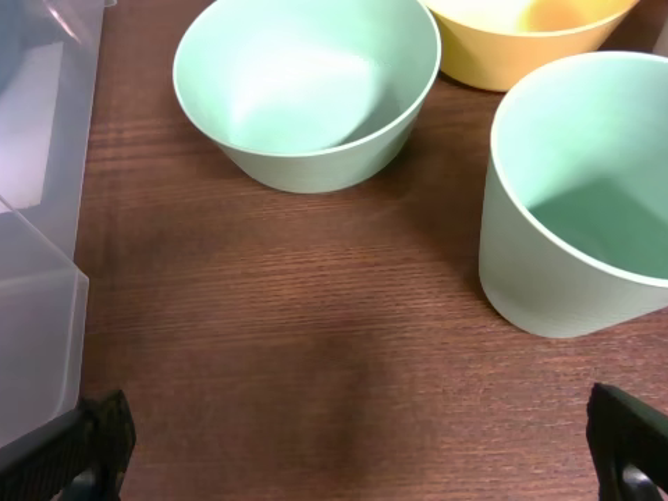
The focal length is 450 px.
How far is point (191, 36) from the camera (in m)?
0.210
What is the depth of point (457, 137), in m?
0.230
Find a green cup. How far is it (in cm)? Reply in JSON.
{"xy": [640, 209], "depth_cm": 16.6}
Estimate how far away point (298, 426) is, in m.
0.175
